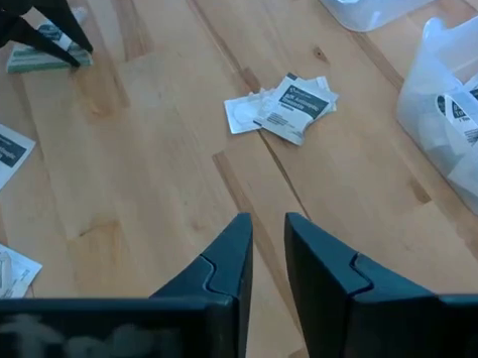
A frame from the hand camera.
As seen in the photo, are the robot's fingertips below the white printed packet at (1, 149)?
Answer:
Yes.
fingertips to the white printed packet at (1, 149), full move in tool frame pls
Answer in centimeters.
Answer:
Move the gripper 22.5 centimeters left, 2.6 centimeters down and 18.2 centimeters forward.
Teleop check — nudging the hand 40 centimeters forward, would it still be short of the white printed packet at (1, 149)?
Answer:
No.
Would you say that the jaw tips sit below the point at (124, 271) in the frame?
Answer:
No.
